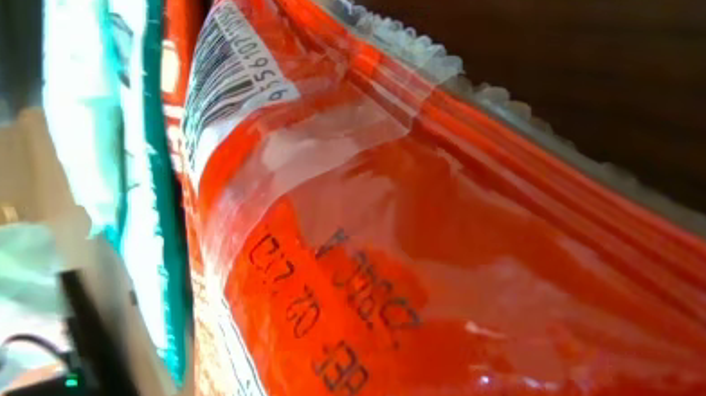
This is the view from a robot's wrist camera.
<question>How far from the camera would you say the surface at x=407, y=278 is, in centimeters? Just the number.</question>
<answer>6.5</answer>
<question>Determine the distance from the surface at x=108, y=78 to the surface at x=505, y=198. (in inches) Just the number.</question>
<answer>7.9</answer>
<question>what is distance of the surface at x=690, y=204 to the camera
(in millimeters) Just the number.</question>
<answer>69</answer>
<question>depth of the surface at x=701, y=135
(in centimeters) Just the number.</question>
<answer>6.7</answer>
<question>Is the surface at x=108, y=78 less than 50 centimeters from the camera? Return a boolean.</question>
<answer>true</answer>
